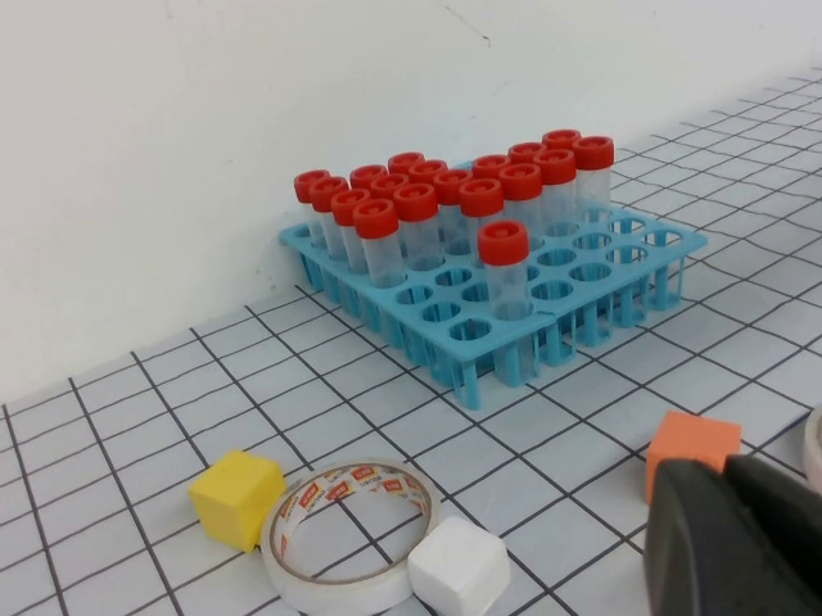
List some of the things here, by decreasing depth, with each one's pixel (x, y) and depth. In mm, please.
1. red capped tube: [401, 163], 590 mm
2. red capped tube: [565, 137], 580 mm
3. red capped tube: [361, 177], 577 mm
4. red capped tube: [323, 191], 565 mm
5. red capped tube: [425, 171], 565 mm
6. red capped tube: [488, 166], 554 mm
7. red capped tube: [594, 155], 549 mm
8. red capped tube: [343, 204], 537 mm
9. red capped tube: [558, 168], 535 mm
10. blue tube rack: [600, 272], 524 mm
11. red capped tube: [416, 204], 520 mm
12. red capped tube: [522, 182], 518 mm
13. red capped tube: [376, 222], 512 mm
14. red capped tube: [482, 200], 508 mm
15. red capped tube: [502, 245], 445 mm
16. yellow cube: [231, 501], 394 mm
17. orange cube: [680, 434], 380 mm
18. white tape roll: [380, 590], 357 mm
19. white cube: [460, 569], 341 mm

